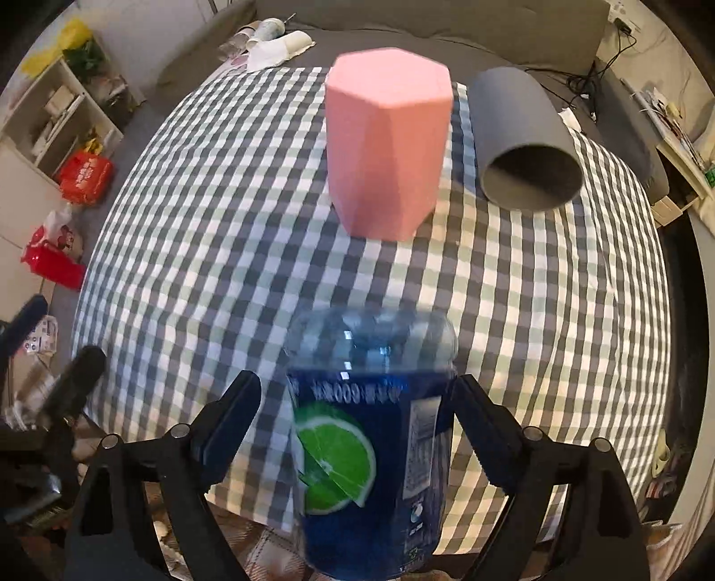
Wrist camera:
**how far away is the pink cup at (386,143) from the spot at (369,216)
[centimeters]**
5.4 centimetres

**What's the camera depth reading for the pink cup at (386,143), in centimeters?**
8.9 centimetres

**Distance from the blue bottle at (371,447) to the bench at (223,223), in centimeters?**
16.6 centimetres

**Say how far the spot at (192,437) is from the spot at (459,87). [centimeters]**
31.7 centimetres

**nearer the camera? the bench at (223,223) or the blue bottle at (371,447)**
the blue bottle

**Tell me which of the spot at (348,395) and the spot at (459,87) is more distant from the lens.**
the spot at (459,87)

